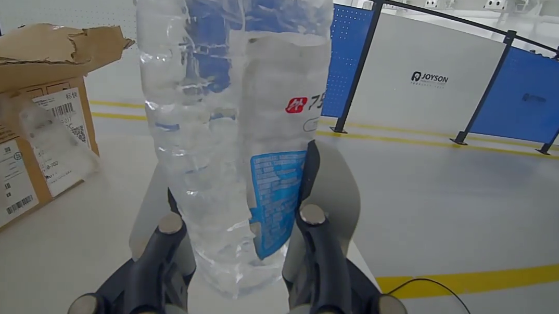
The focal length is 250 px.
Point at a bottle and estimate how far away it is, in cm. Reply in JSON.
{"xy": [231, 46], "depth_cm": 7.1}
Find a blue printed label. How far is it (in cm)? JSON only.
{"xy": [276, 186], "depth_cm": 9.4}
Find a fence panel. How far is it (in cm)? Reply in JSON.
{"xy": [424, 46], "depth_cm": 208.1}
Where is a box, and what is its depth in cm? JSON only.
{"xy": [6, 82], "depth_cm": 22.9}
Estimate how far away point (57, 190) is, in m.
0.329
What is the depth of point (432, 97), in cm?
231.4
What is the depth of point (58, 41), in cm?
36.1
